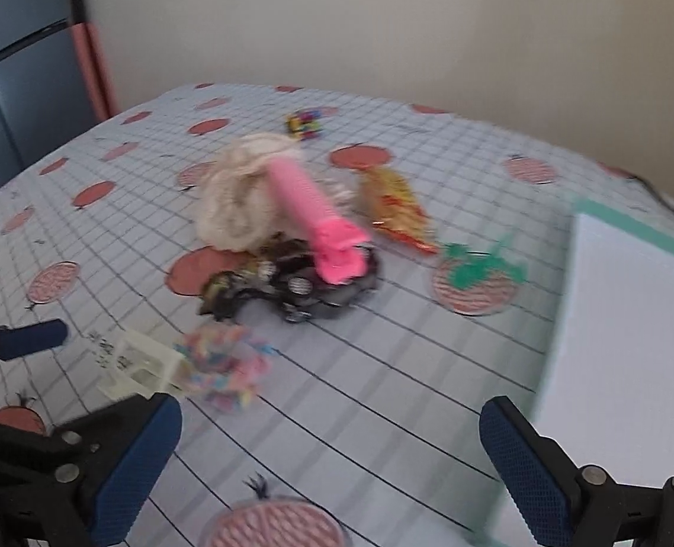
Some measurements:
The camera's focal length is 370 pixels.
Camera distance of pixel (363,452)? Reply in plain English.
The estimated depth of pixel (363,452) from the camera is 6.6 inches.
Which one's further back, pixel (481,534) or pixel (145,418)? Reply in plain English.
Comparing pixel (481,534) with pixel (145,418), the object at greater depth is pixel (481,534).
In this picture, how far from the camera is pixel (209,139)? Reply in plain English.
The photo places pixel (209,139) at a depth of 19.2 inches.
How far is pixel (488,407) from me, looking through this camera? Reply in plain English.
The estimated depth of pixel (488,407) from the camera is 3.9 inches.
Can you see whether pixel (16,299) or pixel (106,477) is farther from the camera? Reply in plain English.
When pixel (16,299) and pixel (106,477) are compared by camera distance, the farther is pixel (16,299).
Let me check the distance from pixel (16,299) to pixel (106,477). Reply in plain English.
The Euclidean distance from pixel (16,299) to pixel (106,477) measures 14.0 inches.
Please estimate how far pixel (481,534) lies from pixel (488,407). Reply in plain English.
Taking depth into account, pixel (481,534) and pixel (488,407) are 3.2 inches apart.
